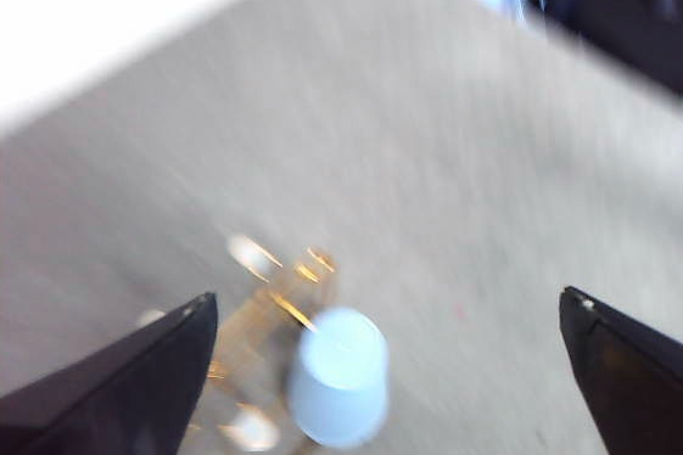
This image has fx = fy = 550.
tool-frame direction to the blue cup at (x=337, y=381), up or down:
down
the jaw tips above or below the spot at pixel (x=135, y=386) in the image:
above
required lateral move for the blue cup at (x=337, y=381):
left
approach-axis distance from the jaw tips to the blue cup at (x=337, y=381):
0.193 metres
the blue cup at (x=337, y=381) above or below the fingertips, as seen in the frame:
below
